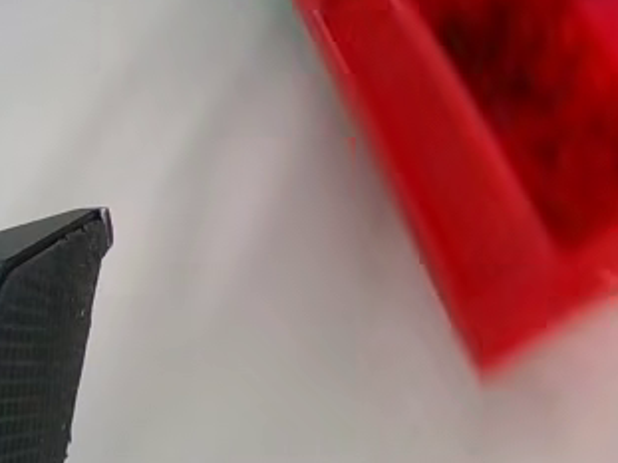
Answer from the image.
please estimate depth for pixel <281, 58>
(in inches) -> Maybe 9.3in.
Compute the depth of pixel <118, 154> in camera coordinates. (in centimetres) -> Its depth is about 21.8cm.
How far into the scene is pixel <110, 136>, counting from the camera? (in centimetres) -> I'd say 22.1cm.
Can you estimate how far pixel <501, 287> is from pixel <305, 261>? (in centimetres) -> Close to 5.6cm.
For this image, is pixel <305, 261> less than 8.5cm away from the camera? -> No
